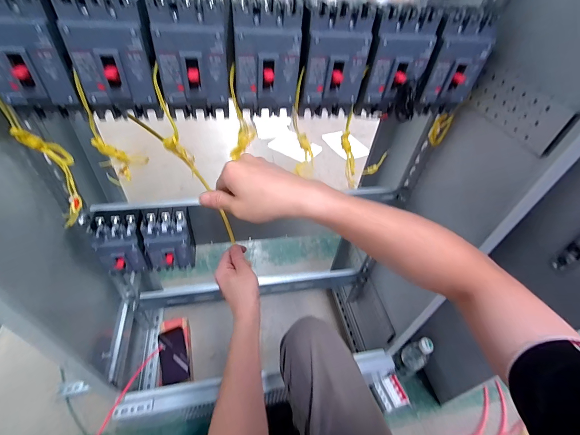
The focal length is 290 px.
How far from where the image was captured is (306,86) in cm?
35.9

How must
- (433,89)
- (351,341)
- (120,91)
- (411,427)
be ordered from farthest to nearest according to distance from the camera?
(351,341)
(411,427)
(433,89)
(120,91)

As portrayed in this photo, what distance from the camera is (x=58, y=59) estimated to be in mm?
286

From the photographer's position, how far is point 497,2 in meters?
0.398

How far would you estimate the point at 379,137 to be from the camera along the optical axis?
2.312 feet

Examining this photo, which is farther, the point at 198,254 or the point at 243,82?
the point at 198,254

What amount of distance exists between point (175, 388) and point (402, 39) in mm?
816

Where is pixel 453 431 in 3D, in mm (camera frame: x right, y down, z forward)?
(469, 618, 864)

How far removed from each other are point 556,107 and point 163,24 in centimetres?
46.1

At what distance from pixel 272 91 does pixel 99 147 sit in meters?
0.231

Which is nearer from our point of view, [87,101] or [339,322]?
[87,101]

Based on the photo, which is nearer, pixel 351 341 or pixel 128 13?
pixel 128 13

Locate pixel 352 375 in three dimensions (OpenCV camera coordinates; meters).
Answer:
(0.109, 0.278, 0.521)

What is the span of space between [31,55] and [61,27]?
0.146 ft

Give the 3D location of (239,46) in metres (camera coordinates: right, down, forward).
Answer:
(-0.056, -0.188, 0.309)

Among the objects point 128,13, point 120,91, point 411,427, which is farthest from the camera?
point 411,427

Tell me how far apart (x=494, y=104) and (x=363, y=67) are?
22.5 centimetres

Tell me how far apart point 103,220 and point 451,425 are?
3.482 ft

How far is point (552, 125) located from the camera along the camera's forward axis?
360 mm

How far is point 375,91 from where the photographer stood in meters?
0.380

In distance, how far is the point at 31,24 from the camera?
26.1 cm

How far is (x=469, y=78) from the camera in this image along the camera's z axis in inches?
15.53

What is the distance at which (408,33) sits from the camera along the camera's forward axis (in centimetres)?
34.3
